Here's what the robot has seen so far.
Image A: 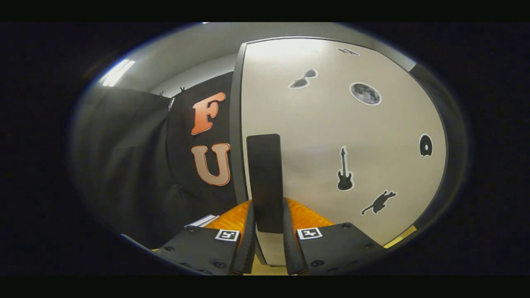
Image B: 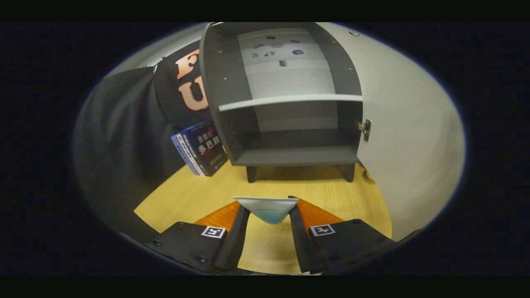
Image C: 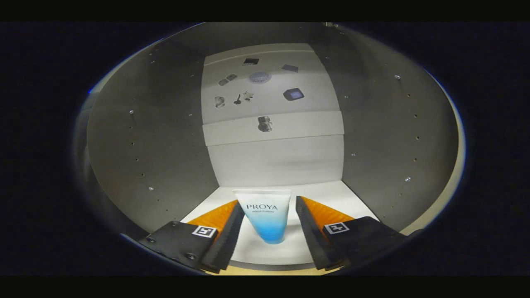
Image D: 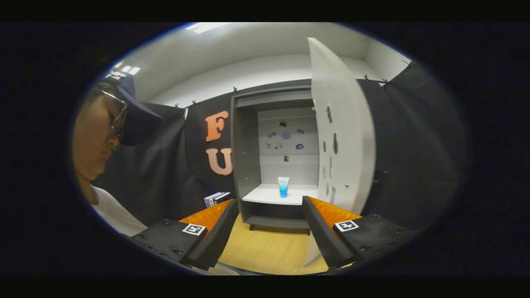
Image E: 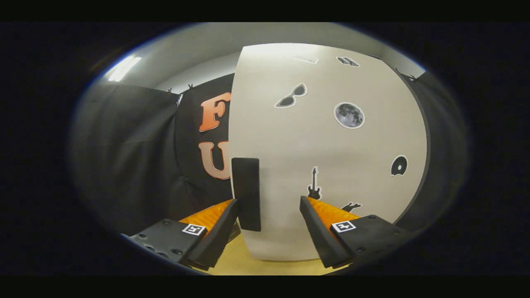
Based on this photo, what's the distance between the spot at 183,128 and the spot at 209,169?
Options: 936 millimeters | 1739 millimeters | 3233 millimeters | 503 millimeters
503 millimeters
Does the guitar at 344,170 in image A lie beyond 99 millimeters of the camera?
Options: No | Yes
Yes
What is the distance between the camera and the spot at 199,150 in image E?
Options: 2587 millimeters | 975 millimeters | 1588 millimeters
975 millimeters
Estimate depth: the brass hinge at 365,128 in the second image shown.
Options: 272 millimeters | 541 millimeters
272 millimeters
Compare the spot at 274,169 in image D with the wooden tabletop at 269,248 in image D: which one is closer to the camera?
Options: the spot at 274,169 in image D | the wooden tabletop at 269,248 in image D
the wooden tabletop at 269,248 in image D
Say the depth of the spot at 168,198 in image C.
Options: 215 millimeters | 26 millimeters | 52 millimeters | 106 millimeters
215 millimeters
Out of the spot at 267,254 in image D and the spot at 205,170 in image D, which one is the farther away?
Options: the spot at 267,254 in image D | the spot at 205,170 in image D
the spot at 205,170 in image D
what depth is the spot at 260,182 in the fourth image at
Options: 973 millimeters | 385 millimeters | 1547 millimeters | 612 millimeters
973 millimeters
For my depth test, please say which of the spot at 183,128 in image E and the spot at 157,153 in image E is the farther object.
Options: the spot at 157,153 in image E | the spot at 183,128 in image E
the spot at 183,128 in image E
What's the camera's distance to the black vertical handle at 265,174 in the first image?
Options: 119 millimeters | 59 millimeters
119 millimeters
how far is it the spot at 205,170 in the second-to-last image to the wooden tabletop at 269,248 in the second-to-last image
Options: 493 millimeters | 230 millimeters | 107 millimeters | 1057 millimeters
1057 millimeters
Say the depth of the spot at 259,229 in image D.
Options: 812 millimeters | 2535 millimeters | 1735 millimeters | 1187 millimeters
812 millimeters
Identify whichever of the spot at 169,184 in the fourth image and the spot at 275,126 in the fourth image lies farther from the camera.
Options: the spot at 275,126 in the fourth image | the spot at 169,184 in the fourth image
the spot at 169,184 in the fourth image
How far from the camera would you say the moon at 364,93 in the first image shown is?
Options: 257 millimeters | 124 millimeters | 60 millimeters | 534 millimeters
124 millimeters
